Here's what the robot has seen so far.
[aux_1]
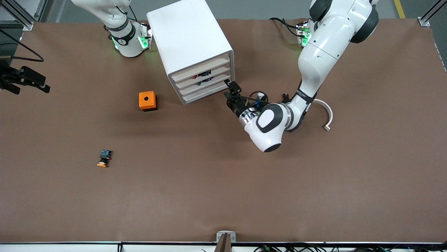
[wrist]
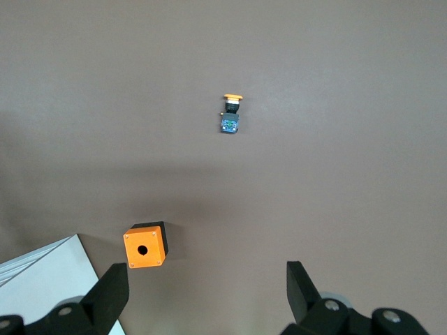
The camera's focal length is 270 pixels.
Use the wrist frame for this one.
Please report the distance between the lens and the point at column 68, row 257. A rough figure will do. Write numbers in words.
twenty-three inches

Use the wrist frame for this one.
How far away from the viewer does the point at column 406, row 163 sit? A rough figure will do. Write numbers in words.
twenty-three inches

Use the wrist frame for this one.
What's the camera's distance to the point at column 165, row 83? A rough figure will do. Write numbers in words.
twenty-three inches

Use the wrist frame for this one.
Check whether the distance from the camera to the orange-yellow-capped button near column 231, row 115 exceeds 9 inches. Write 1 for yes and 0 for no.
1

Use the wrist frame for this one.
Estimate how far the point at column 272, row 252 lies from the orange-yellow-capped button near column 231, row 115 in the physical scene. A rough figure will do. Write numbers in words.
thirteen inches

